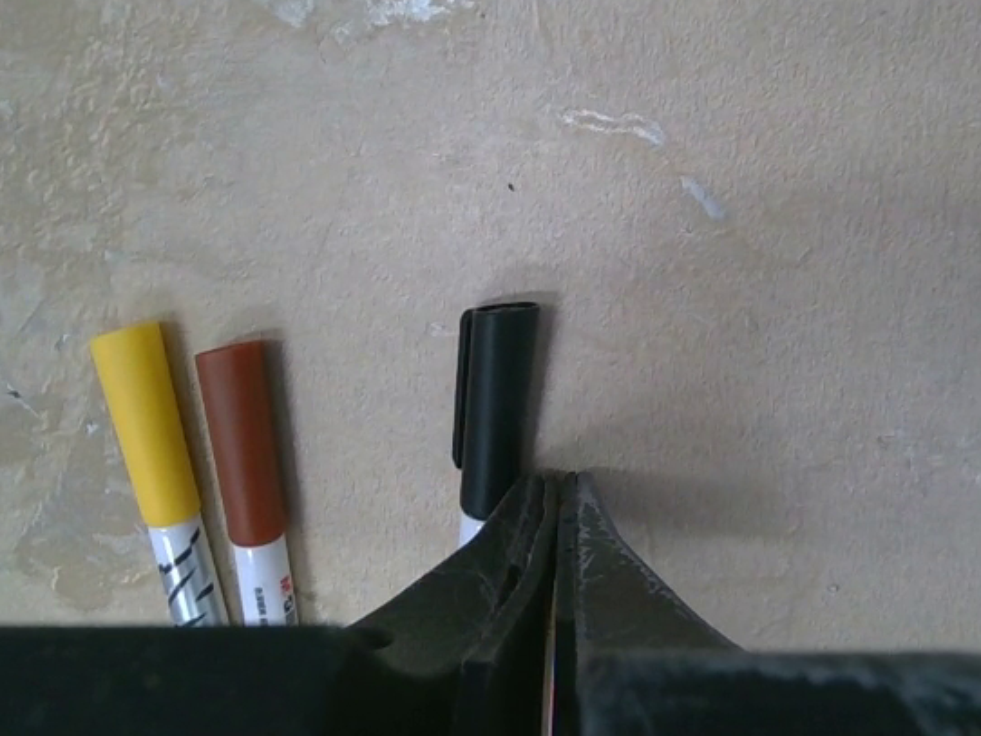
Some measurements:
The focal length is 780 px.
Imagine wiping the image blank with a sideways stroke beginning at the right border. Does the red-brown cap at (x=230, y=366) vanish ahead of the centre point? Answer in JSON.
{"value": "no"}
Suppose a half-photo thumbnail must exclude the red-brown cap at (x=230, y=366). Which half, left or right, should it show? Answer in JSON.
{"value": "right"}
